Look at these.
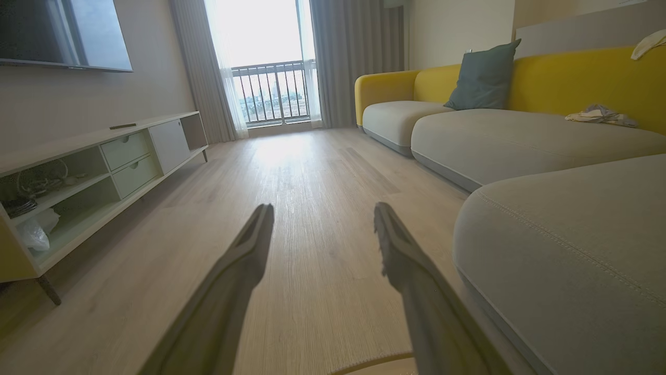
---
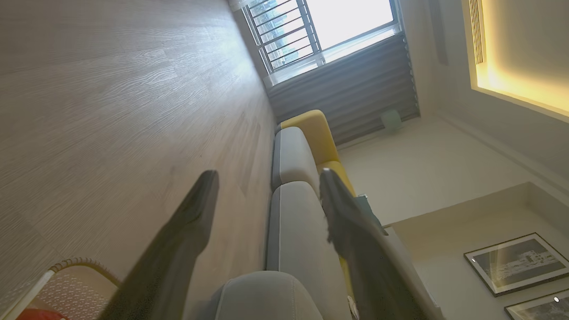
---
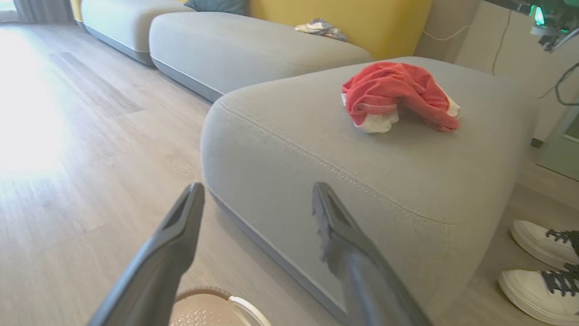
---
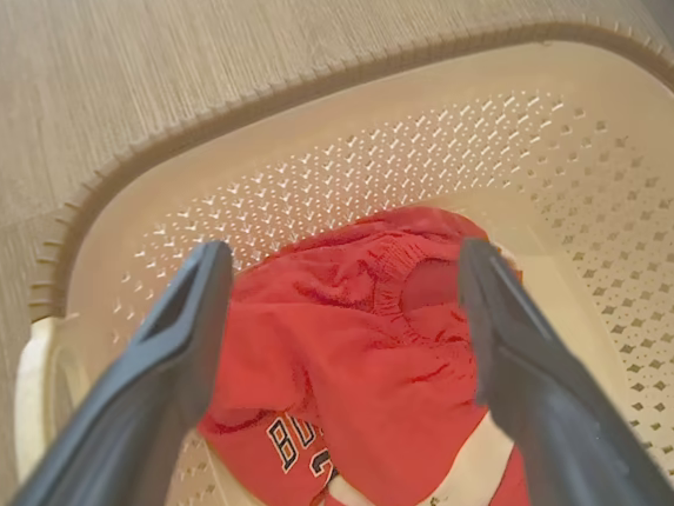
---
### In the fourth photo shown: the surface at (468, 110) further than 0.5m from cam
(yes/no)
No

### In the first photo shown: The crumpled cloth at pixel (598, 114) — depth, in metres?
The depth is 0.99m.

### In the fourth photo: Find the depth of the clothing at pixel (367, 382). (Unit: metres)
The depth is 0.31m.

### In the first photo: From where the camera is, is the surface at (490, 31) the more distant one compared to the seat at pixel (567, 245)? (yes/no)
Yes

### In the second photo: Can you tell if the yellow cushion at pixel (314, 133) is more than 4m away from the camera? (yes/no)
No

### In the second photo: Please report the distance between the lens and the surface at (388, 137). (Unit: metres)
Estimated at 3.66m.

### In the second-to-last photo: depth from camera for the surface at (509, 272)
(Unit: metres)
Maybe 0.73m.

